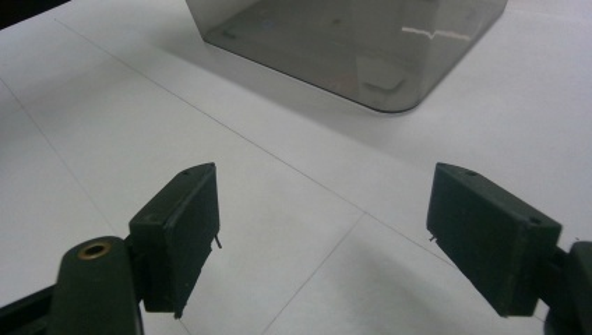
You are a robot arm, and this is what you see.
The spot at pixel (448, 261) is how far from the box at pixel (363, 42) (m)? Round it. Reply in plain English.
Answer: About 0.12 meters, straight-line.
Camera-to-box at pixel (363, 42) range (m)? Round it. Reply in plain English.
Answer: I'd say 0.16 meters.
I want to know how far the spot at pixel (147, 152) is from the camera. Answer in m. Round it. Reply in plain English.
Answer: 0.20 meters.
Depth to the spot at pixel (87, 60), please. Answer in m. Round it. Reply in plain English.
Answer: About 0.31 meters.
